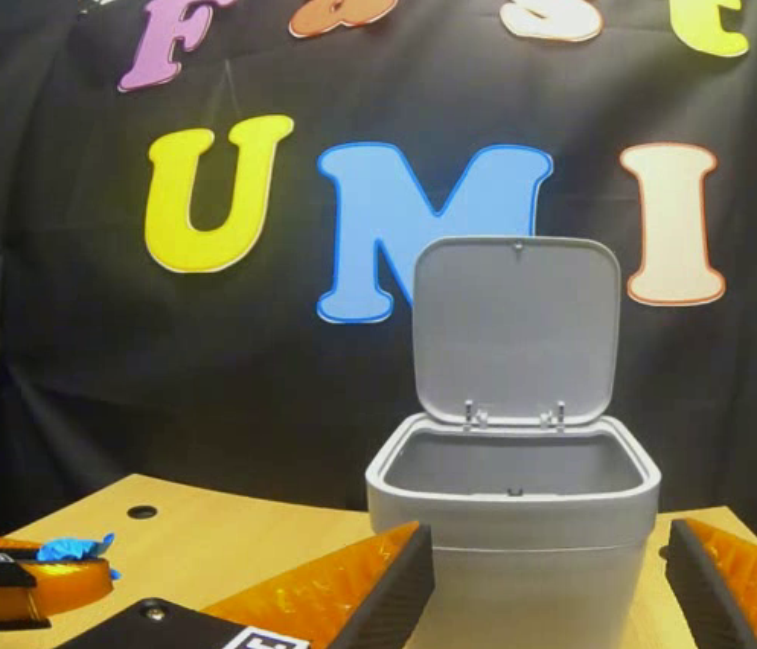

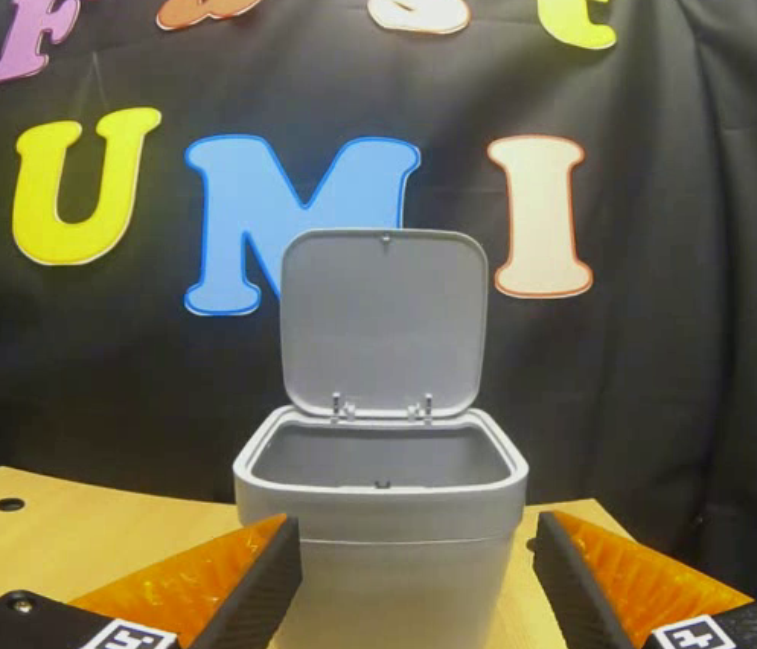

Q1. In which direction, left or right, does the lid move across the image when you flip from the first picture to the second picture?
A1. left

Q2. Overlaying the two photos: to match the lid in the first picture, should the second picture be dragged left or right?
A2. right

